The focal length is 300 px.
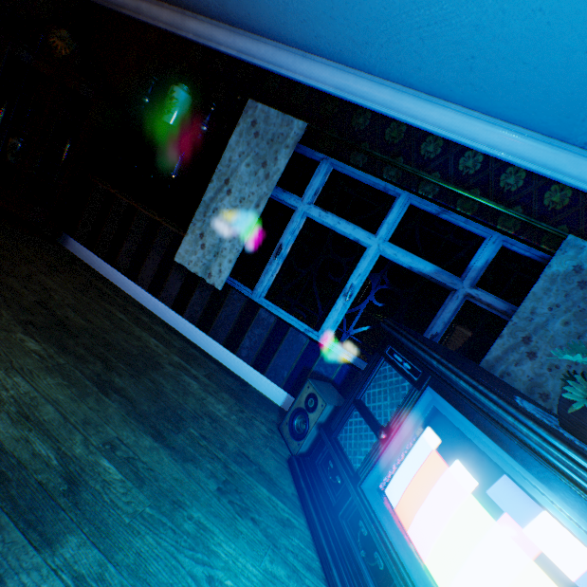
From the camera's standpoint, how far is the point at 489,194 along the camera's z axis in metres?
2.58

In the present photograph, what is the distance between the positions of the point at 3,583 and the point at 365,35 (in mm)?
3669

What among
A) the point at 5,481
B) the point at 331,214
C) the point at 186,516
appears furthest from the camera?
the point at 331,214

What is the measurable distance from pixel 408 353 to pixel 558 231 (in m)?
1.62

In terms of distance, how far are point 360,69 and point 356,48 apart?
0.79 feet

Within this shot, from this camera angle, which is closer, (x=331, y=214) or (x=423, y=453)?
(x=423, y=453)

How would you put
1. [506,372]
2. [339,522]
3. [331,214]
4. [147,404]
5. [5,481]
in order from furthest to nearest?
[331,214], [506,372], [147,404], [339,522], [5,481]

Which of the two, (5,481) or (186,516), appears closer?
(5,481)

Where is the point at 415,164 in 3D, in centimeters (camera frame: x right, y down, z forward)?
(112, -117, 277)

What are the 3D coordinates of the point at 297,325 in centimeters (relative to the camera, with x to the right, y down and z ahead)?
(4, 35, 322)

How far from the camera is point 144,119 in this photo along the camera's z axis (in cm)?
374

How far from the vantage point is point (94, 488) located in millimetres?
1537

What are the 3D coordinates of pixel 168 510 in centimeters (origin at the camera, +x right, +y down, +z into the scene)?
(-67, 116, 162)

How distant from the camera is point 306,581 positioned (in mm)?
1633

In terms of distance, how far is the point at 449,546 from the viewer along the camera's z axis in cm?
138

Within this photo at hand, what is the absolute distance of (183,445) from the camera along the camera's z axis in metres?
2.07

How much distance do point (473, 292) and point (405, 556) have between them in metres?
2.07

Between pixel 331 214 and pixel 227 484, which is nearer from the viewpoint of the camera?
pixel 227 484

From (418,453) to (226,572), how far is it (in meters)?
1.17

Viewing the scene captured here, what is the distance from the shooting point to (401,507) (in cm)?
169

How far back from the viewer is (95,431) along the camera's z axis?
1.84m

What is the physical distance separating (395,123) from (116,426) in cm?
332

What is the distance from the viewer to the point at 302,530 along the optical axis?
75.3 inches
